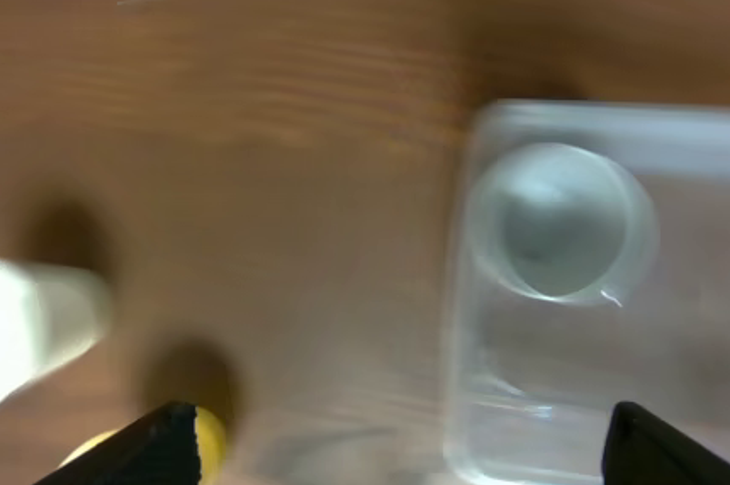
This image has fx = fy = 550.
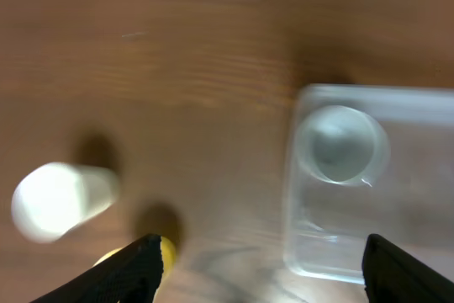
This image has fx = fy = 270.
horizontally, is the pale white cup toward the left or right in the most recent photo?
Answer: left
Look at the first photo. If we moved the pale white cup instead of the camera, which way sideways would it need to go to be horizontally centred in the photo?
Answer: right
